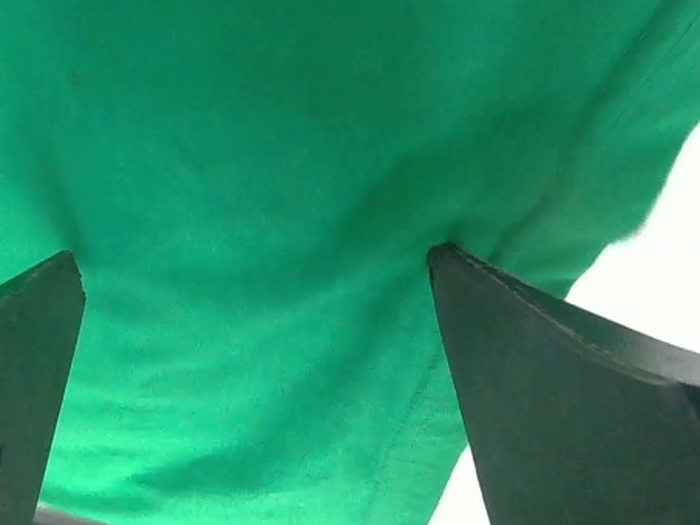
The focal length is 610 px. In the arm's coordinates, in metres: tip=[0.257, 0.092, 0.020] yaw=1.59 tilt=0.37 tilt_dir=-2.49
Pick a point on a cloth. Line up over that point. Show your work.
Cloth: at (261, 44)
Going straight down, the gripper lands at: (265, 242)
Error right in the image ~ -0.001 m
Error up in the image ~ 0.052 m
Image right, in the arm's axes = (cos(yaw), sin(yaw)) = (cos(1.59), sin(1.59)) = (-0.019, 1.000)
Image up, in the arm's axes = (-sin(yaw), cos(yaw)) = (-1.000, -0.019)
Move = error right * image right + error up * image up = -0.001 * (-0.019, 1.000) + 0.052 * (-1.000, -0.019) = (-0.052, -0.002) m
New position = tip + move = (0.257, 0.092) + (-0.052, -0.002) = (0.205, 0.090) m
Length of the move = sqrt((-0.052)**2 + (-0.002)**2) = 0.052 m
Lined up before moving (within 0.02 m)? 0.052 >= 0.02, so no
